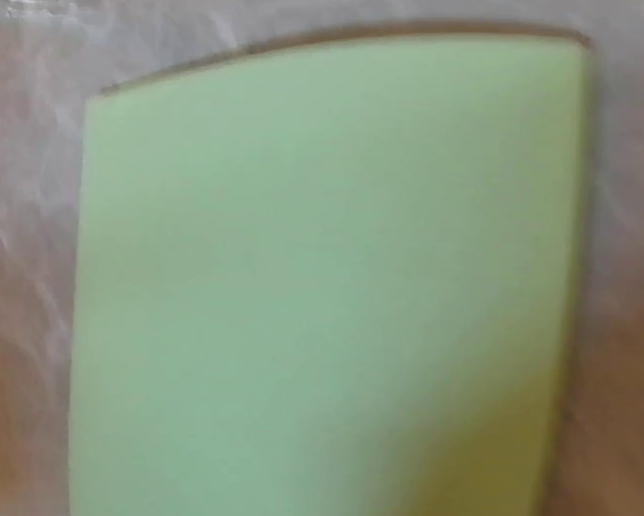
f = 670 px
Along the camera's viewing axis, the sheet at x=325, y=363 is 4.1 inches out.
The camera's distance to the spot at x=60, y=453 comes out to 5.8 inches.
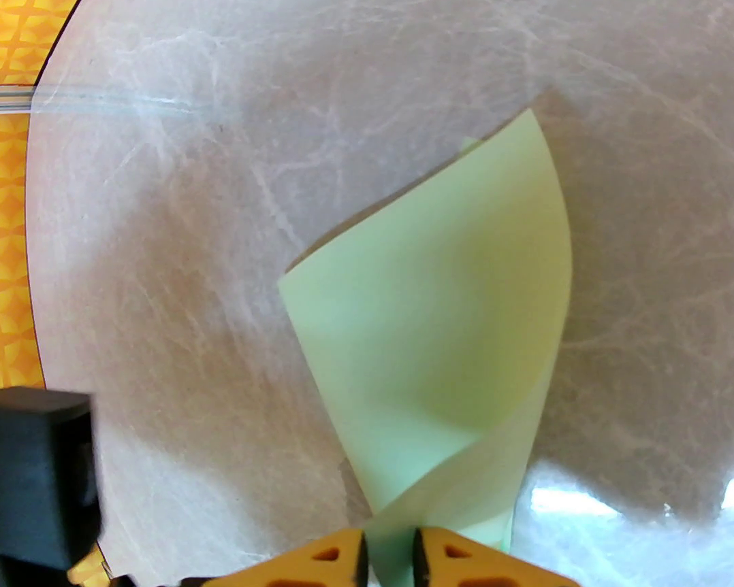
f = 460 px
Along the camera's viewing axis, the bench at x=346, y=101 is 5.0 inches out.
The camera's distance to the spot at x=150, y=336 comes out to 8.8 inches.
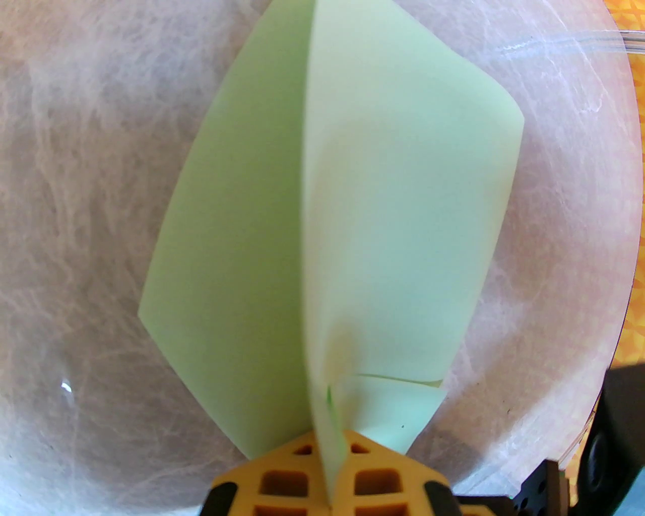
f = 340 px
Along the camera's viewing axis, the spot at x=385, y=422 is 4.1 inches out.
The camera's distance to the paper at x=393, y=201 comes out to 3.2 inches.
